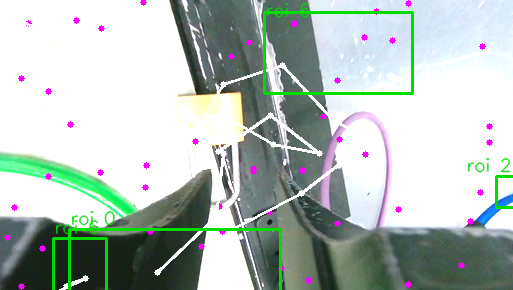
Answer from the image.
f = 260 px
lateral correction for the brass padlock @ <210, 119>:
left
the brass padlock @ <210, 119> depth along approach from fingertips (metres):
0.081
